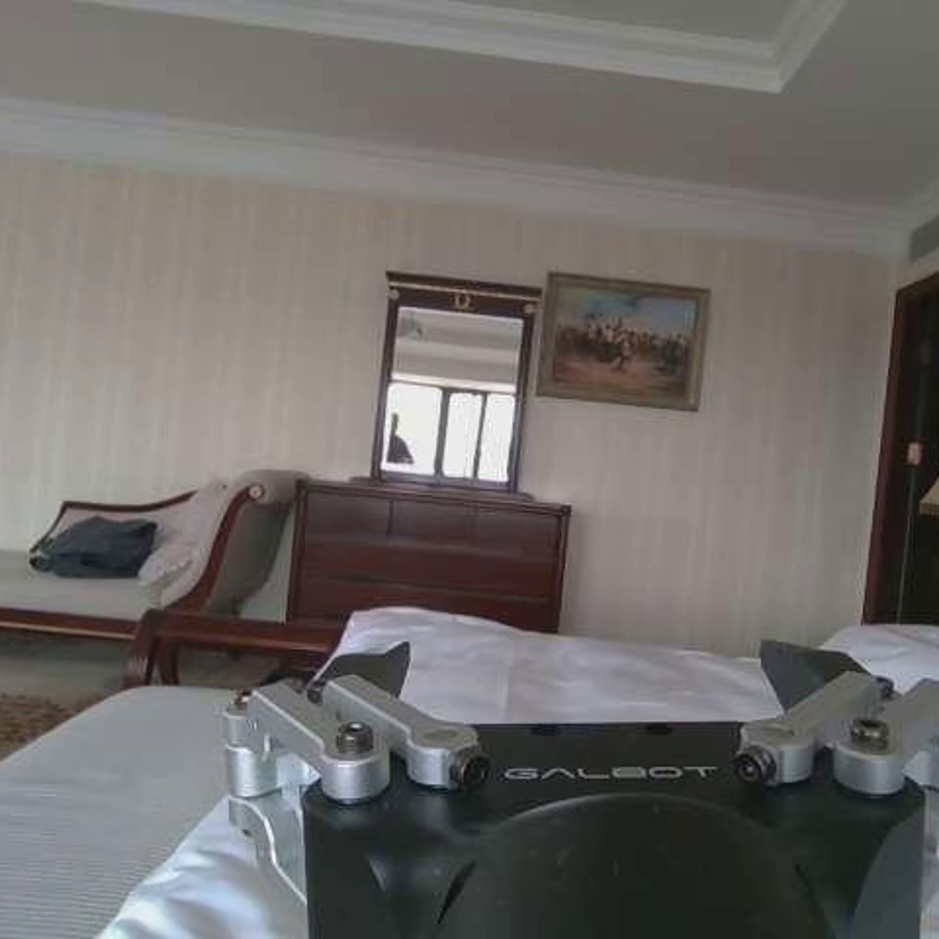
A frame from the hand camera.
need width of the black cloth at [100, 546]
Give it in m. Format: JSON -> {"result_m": 0.248}
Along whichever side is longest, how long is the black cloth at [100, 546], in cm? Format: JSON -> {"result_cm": 45.7}
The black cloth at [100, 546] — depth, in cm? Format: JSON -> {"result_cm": 306.0}
